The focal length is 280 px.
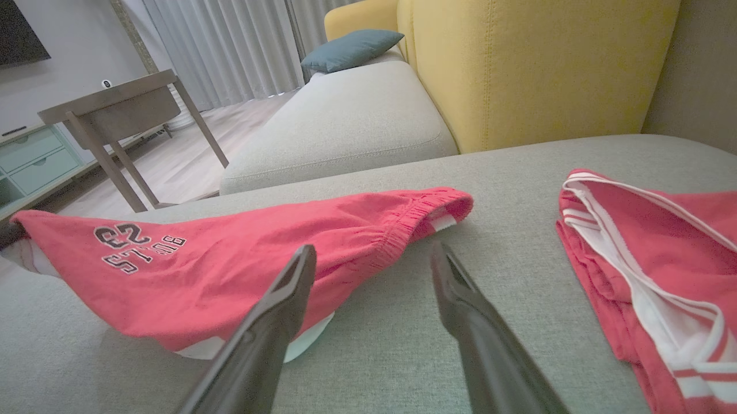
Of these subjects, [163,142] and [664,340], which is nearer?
[664,340]

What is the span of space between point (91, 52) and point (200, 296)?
351.8cm

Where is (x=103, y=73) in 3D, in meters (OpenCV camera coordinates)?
(-2.387, -1.408, 2.429)

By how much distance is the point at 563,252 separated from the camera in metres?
0.22

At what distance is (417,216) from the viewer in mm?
213

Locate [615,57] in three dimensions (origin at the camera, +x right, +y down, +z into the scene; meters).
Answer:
(0.375, -0.262, 0.410)

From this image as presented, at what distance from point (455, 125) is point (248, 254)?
57.1 cm

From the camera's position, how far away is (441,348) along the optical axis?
0.597ft

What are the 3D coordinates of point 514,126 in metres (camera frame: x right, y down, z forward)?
(0.252, -0.179, 0.486)

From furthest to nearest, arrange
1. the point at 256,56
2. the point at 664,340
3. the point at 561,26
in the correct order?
the point at 256,56 → the point at 561,26 → the point at 664,340

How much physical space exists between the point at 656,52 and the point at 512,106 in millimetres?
223

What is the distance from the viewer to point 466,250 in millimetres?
241

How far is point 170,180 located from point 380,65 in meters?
1.44

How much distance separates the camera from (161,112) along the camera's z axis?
1.00 meters

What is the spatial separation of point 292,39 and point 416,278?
12.427 feet

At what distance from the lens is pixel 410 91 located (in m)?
0.85

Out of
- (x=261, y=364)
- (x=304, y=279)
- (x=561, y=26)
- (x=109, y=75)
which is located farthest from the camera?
(x=109, y=75)

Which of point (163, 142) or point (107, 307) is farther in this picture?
point (163, 142)

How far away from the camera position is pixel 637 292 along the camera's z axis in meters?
0.17

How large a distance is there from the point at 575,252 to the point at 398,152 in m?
0.42

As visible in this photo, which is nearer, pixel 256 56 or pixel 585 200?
pixel 585 200

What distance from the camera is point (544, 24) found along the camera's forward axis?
0.39 metres

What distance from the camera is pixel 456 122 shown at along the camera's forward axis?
0.61m
